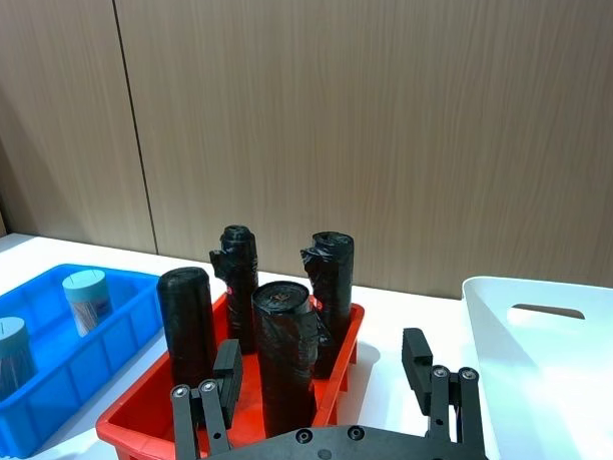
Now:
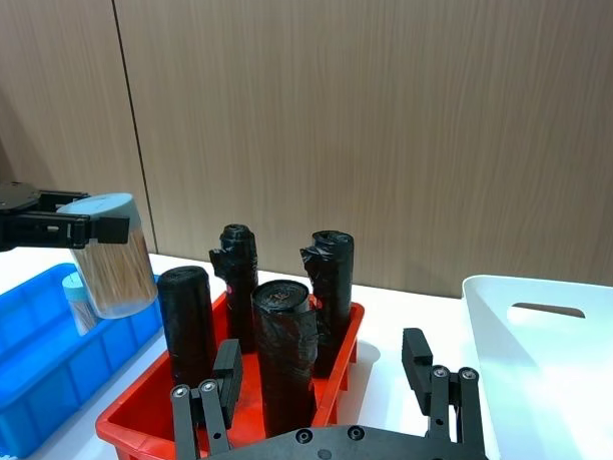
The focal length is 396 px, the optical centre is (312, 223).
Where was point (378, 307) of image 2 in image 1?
[378, 308]
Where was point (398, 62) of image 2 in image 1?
[398, 63]
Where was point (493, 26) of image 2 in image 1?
[493, 28]
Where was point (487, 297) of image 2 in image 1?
[487, 298]
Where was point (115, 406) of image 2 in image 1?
[116, 407]
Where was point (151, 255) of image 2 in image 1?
[152, 255]
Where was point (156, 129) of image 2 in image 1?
[157, 130]
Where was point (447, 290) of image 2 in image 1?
[447, 291]
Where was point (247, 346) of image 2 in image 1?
[247, 346]
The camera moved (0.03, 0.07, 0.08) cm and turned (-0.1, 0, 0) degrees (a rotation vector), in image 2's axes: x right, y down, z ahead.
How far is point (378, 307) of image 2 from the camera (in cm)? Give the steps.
Same point in image 1: (378, 308)
Lens distortion: small
Without the rotation = (378, 308) rotated by (0.1, 0, 0) degrees = (378, 307)
Shift in x = 378 - 378 = 0 px, too small to triangulate
Estimated depth: about 59.5 cm
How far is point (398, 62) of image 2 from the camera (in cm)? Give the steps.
Same point in image 1: (398, 63)
Lens distortion: small
Without the rotation = (398, 63) rotated by (0.1, 0, 0) degrees = (398, 62)
Shift in x = 398 - 398 = 0 px, too small to triangulate
Estimated depth: about 51.7 cm
